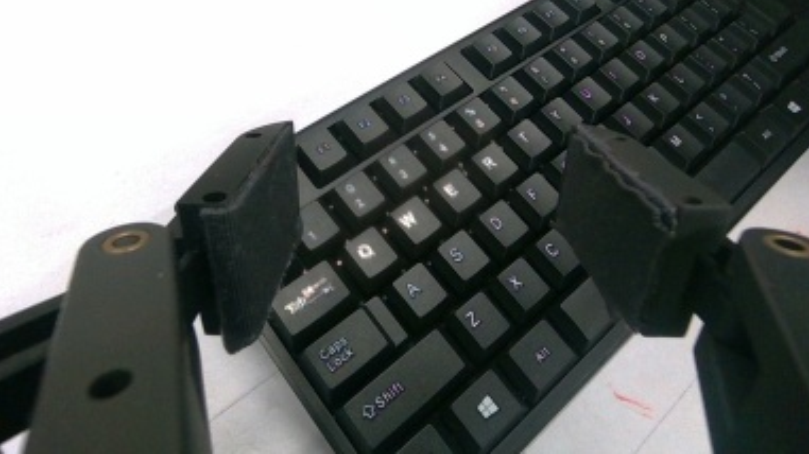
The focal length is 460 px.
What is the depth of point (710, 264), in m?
0.07
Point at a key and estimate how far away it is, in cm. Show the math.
Pixel: (398, 395)
Edge pixels: (385, 372), (419, 413)
Apparent size = sqrt((419 - 385)**2 + (413 - 372)**2) = 53 px
Real size ~ 1.5 cm
Distance = focal length * real size / apparent size = 460 * 1.5 / 53 = 13.0 cm
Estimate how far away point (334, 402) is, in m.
0.13
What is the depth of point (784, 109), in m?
0.20
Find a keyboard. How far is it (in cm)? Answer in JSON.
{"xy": [444, 329], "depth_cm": 14.3}
